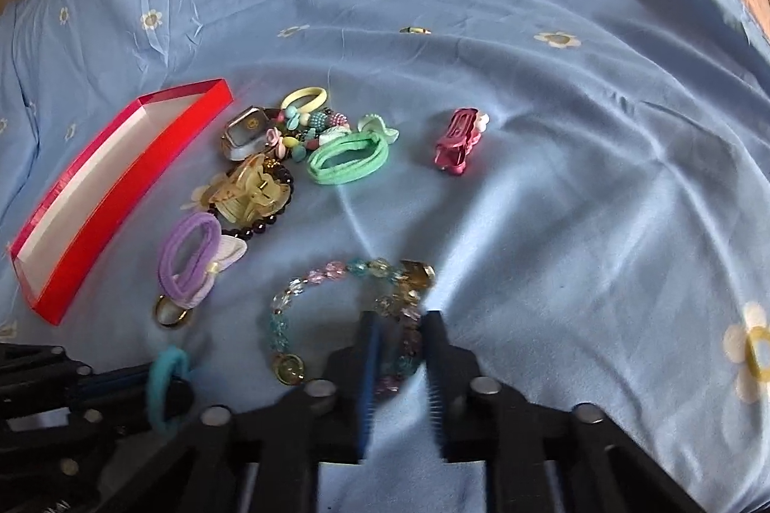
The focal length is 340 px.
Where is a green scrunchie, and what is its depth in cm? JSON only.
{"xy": [348, 171], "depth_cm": 17.8}
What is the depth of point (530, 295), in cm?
11.7
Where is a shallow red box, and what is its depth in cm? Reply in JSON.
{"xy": [183, 113], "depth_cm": 25.8}
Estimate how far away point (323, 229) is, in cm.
16.1
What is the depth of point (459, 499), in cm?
8.2
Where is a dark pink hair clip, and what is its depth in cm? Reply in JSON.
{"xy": [466, 126], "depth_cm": 18.6}
